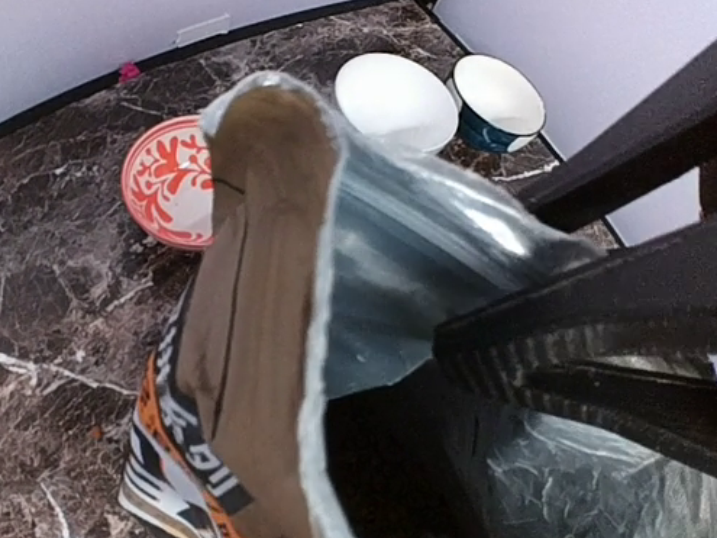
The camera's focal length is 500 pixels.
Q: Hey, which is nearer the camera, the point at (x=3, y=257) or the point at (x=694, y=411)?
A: the point at (x=694, y=411)
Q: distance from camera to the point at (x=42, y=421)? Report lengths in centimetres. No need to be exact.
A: roughly 30cm
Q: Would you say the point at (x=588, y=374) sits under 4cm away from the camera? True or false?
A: false
